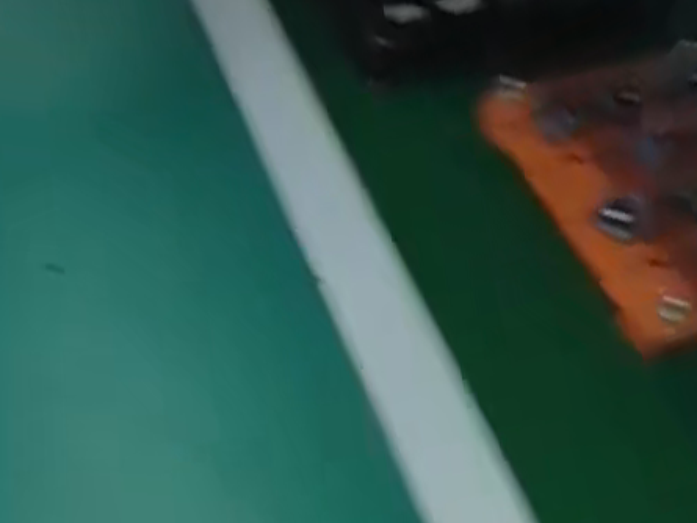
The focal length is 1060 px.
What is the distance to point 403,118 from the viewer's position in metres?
0.862

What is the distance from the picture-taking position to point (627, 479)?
0.581 m

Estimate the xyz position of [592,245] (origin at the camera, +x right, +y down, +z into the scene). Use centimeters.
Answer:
(12.5, -0.8, 54.7)

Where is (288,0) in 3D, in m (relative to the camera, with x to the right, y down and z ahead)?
(-0.047, -0.204, 0.847)

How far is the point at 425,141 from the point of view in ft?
2.937

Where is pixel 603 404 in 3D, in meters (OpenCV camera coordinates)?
(0.136, 0.077, 0.566)

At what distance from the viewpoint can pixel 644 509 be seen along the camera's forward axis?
0.582 metres

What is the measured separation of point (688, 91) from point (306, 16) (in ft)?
1.126

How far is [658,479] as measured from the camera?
0.572 meters

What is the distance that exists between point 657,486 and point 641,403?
0.181 feet

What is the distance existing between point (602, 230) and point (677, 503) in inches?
6.19

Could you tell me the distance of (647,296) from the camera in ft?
1.723

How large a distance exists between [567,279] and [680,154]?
0.331 feet

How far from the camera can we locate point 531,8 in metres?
0.709

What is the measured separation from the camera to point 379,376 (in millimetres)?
693

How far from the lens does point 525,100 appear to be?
2.005ft
